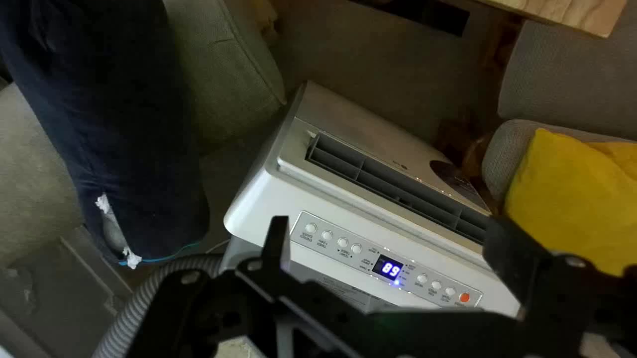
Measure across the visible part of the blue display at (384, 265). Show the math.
True span ≈ 3.7 cm
Edge pixels: (376, 262), (398, 272)
Apparent span = √((398 − 376)² + (272 − 262)²) = 24 px
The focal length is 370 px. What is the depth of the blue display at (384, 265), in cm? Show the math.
Distance from the camera = focal length × true span / apparent span = 370 × 3.7 / 24 = 57.0 cm
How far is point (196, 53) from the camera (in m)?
0.554
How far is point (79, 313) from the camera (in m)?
1.299
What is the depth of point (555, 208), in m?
0.823
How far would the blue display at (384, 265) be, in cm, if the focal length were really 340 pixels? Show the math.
Distance from the camera = focal length × true span / apparent span = 340 × 3.7 / 24 = 52.4 cm
